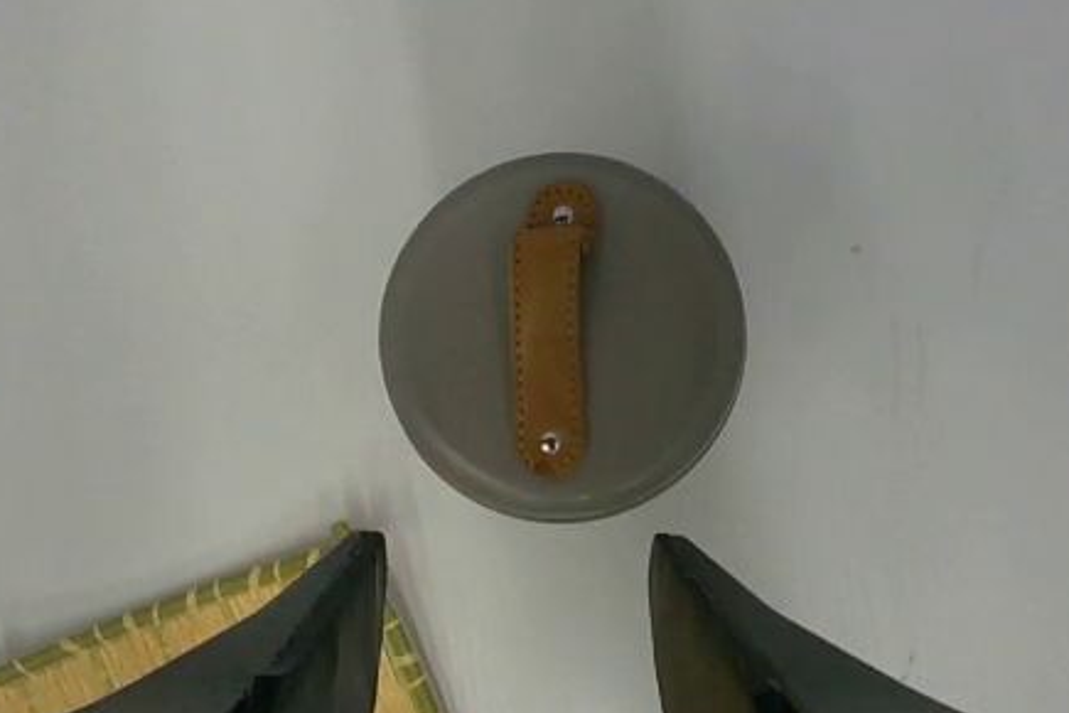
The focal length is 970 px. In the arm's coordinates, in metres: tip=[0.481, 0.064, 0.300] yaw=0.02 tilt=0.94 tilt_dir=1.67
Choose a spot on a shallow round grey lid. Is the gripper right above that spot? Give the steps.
Shallow round grey lid: pixel (659, 291)
Where the gripper would land: (597, 514)
Offset right in the picture ≈ 0.026 m
Offset up in the picture ≈ 0.061 m
Picture right, in the arm's axes = (cos(yaw), sin(yaw)) = (cos(0.02), sin(0.02)) = (1.000, 0.020)
Picture up, in the arm's axes = (-sin(yaw), cos(yaw)) = (-0.020, 1.000)
Move = offset right × picture right + offset up × picture up = 0.026 × (1.000, 0.020) + 0.061 × (-0.020, 1.000) = (0.025, 0.062) m
Goal = tip + move = (0.481, 0.064) + (0.025, 0.062) = (0.506, 0.126) m
Distance to move = √(0.025² + 0.062²) = 0.067 m
Lined up (within 0.02 m)? 0.067 ≥ 0.02, so no
